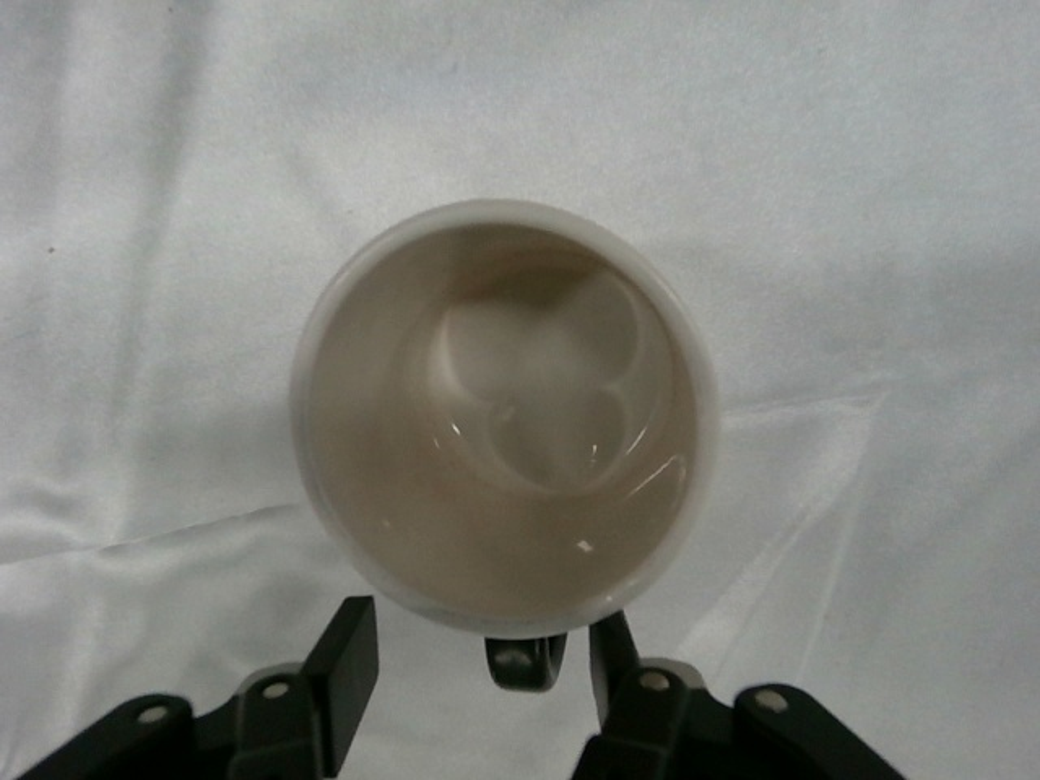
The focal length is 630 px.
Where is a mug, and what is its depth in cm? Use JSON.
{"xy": [506, 415], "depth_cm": 20.7}
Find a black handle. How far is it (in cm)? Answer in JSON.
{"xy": [524, 658], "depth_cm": 15.1}
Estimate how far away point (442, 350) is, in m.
0.205
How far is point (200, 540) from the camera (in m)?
0.249
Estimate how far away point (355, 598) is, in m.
0.156
